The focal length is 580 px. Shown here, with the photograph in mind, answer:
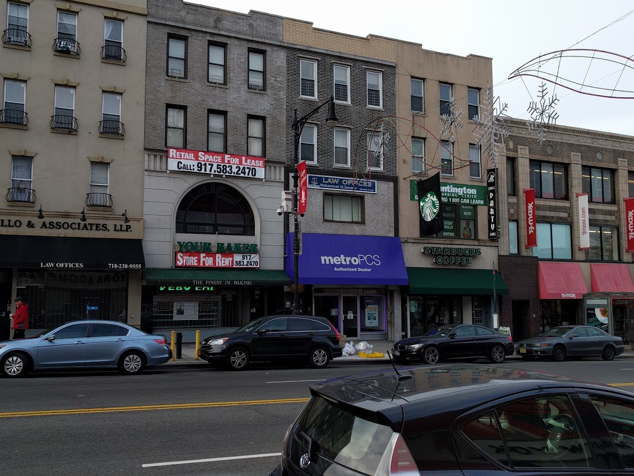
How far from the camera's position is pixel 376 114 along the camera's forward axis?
2722 centimetres

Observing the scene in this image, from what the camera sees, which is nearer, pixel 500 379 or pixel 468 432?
pixel 468 432

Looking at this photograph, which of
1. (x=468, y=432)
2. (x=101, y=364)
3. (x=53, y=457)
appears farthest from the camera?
(x=101, y=364)

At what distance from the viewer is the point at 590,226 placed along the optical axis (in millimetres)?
31936

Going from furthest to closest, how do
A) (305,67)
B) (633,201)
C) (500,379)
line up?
(633,201)
(305,67)
(500,379)

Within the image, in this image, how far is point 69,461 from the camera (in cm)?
653

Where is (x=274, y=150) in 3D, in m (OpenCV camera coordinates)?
(-1.83, -3.74, 24.80)

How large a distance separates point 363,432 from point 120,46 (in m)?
22.7

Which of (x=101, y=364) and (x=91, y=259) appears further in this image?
(x=91, y=259)

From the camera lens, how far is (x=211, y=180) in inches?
930

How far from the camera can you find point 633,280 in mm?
32047

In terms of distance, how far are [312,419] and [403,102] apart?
1003 inches

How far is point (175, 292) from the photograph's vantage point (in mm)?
22714

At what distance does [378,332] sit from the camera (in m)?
26.5

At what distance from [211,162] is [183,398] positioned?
14.2 meters

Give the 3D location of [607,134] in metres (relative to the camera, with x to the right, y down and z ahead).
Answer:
(16.49, -5.89, 32.70)

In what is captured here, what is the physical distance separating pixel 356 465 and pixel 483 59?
30.1 m

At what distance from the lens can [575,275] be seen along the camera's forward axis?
3017 centimetres

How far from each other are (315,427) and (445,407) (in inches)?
34.1

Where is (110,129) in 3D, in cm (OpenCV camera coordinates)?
(-800, -420, 2229)

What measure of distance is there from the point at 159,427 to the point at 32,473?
2270 millimetres

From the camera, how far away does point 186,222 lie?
23.2 m

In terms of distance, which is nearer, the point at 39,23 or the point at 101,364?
the point at 101,364
